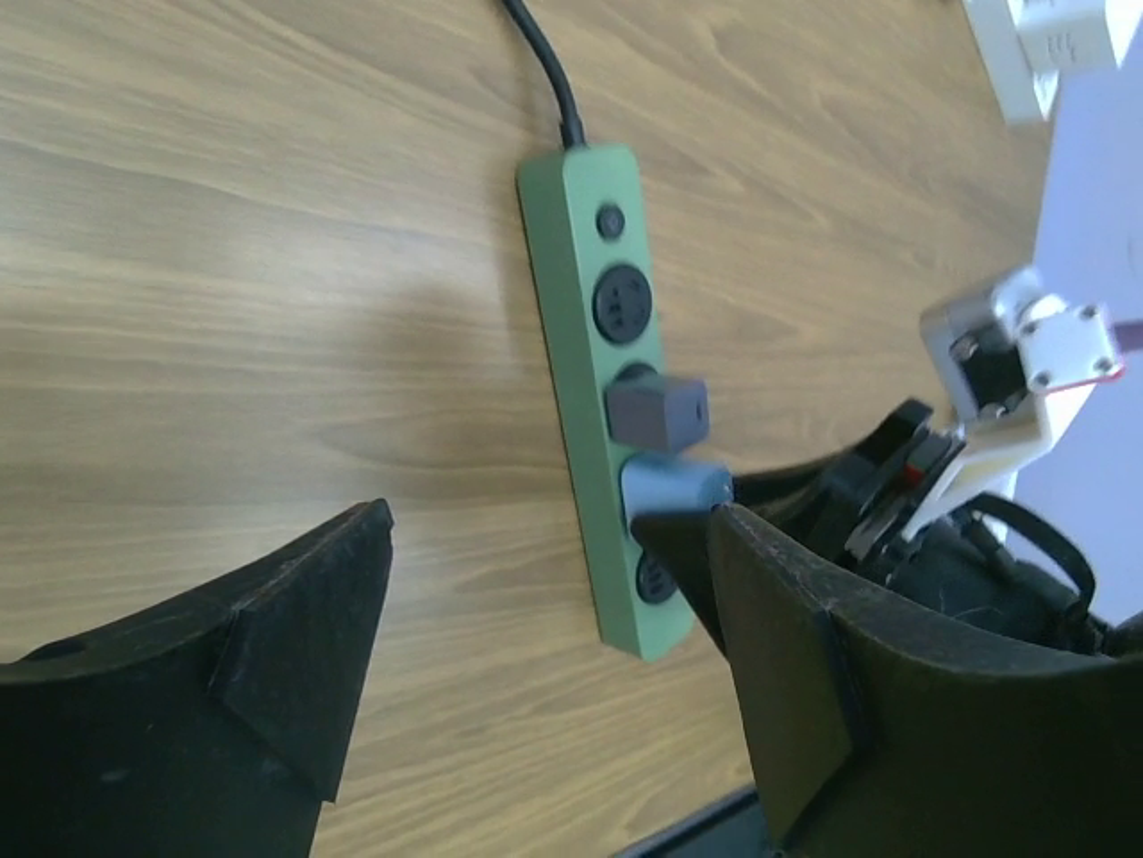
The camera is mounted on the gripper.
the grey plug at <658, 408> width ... 43 millimetres.
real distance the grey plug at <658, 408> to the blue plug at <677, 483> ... 36 millimetres.
